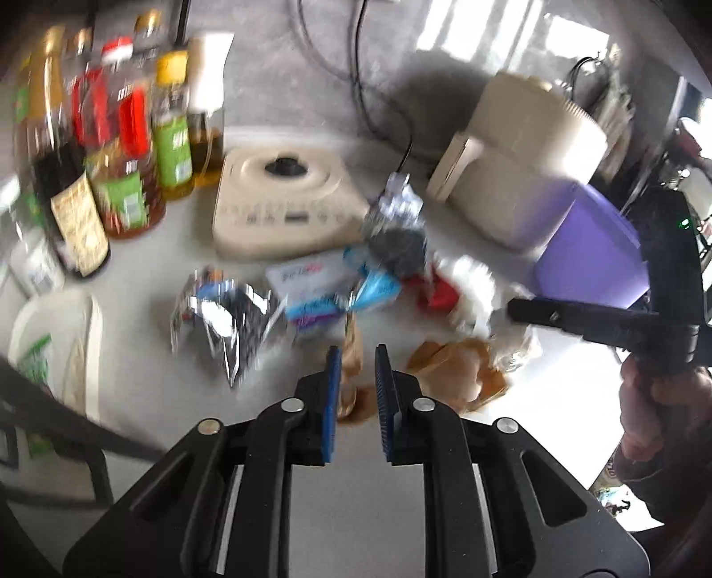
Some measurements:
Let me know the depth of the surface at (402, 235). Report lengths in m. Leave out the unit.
0.225
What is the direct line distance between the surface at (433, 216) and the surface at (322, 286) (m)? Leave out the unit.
0.242
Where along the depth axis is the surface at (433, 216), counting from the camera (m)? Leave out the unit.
0.388
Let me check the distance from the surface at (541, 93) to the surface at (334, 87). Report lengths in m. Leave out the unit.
0.297
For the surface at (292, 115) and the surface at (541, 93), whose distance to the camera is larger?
surface at (292, 115)
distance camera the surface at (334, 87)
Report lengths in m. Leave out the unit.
0.333
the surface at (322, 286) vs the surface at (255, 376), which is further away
surface at (322, 286)
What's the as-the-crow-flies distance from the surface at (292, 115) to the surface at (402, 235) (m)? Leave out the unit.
0.285
